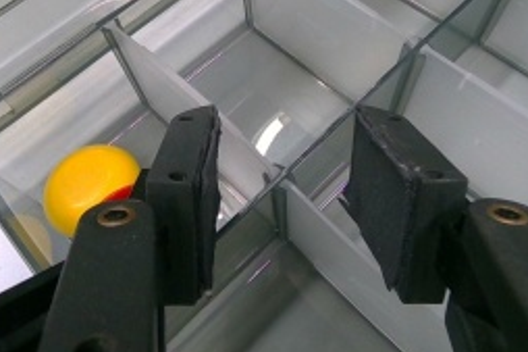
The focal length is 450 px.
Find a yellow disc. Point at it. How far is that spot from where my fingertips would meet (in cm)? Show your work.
Where the fingertips would meet: at (293, 175), depth ≈ 11.4 cm
Yellow disc: at (94, 176), depth ≈ 12.6 cm
Forward = object depth − fingertip depth = 12.6 − 11.4 = 1.2 cm
Right of the fingertips ≈ -5.5 cm
Down from the fingertips ≈ 0.1 cm
Total distance = √(forward² + right² + down²) = √(1.2² + (-5.5)² + 0.1²) = 5.6 cm
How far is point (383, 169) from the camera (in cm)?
7.4
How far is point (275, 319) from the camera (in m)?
0.122
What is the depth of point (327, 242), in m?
0.096
